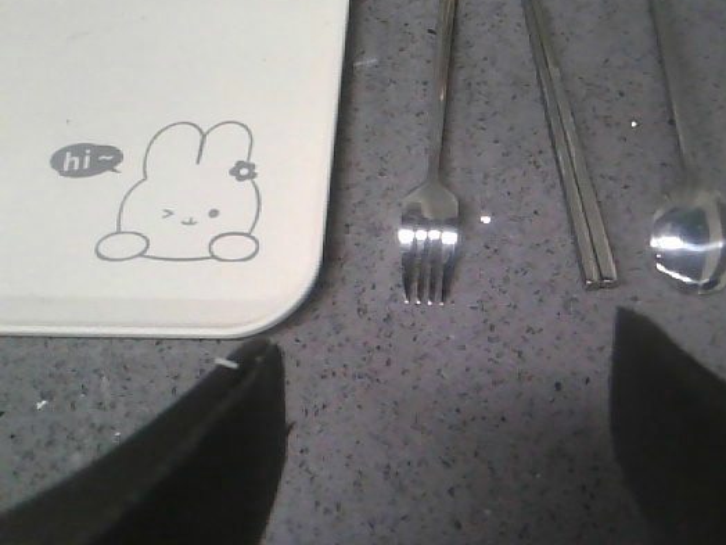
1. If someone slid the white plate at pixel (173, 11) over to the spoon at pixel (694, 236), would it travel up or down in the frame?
down
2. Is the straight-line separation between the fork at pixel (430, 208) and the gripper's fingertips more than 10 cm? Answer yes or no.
yes
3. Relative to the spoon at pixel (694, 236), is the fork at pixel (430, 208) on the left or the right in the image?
left
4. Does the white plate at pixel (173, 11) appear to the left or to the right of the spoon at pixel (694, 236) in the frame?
left
